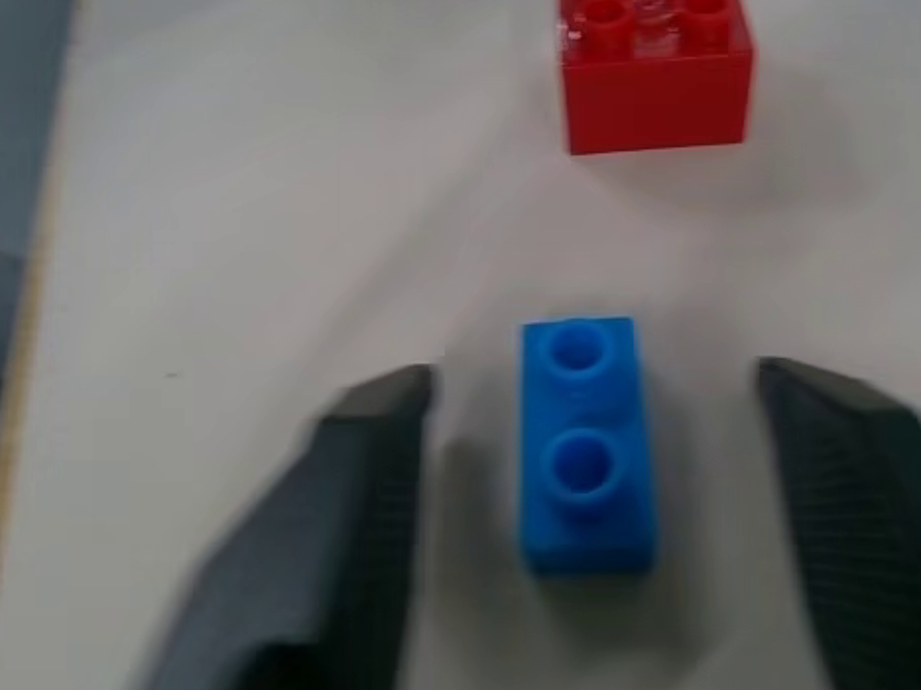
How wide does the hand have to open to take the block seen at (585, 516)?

15 millimeters

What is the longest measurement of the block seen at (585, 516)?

32 millimeters

